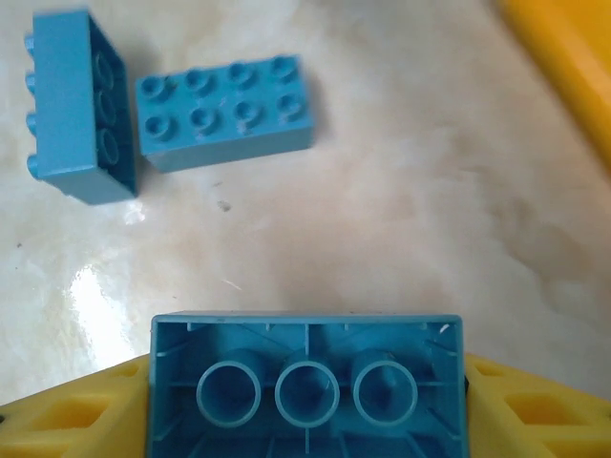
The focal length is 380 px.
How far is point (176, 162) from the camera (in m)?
0.145
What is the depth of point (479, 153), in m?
0.158
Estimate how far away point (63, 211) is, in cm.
14.9
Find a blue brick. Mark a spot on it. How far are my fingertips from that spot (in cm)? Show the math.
Where the fingertips would meet: at (308, 374), depth ≈ 9.3 cm
Blue brick: at (241, 110), depth ≈ 13.9 cm
Ahead = object depth − fingertip depth = 13.9 − 9.3 = 4.6 cm
Right of the fingertips ≈ -2.5 cm
Down from the fingertips ≈ -8.1 cm
Total distance = √(ahead² + right² + down²) = √(4.6² + (-2.5)² + (-8.1)²) = 9.6 cm
